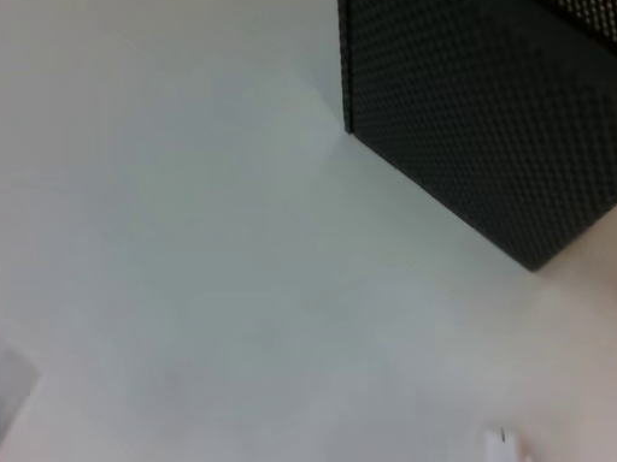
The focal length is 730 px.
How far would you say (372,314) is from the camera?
207 mm

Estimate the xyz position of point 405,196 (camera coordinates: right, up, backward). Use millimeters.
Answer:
(29, 10, -216)

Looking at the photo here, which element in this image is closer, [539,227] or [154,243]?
[539,227]

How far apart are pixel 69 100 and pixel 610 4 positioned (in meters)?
0.16

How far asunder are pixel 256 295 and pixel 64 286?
0.184ft

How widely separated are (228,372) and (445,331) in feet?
0.20

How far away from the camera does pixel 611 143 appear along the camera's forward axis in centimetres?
12.6

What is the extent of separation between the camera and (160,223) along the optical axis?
220mm

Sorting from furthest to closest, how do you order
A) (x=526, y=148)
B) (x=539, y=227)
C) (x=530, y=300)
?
(x=530, y=300) > (x=539, y=227) > (x=526, y=148)

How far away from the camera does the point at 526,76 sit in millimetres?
128

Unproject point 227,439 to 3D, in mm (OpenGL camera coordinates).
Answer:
(-22, -57, -201)

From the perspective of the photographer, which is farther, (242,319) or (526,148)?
(242,319)

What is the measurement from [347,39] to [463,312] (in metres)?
0.09

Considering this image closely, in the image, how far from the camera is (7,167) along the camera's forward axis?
0.23 m

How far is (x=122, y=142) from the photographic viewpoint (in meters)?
0.23

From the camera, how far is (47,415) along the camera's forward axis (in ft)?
0.68

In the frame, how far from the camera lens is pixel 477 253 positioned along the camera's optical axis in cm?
21.0

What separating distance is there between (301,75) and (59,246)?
90 mm

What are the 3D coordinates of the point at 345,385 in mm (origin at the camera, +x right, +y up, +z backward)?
(10, -43, -203)

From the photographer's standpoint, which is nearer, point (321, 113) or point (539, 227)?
point (539, 227)

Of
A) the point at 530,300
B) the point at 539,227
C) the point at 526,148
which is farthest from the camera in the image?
the point at 530,300

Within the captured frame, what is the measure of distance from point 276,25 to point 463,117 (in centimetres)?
9.8

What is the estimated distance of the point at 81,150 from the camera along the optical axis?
0.23 m
